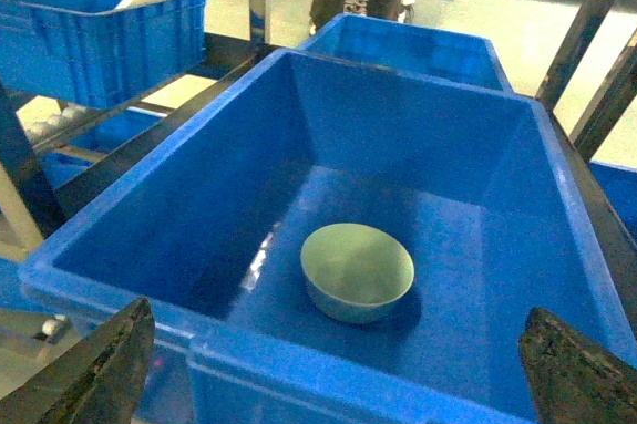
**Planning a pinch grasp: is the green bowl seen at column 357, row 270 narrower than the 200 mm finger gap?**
yes

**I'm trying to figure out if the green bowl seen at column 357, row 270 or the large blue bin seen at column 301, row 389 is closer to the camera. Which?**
the large blue bin

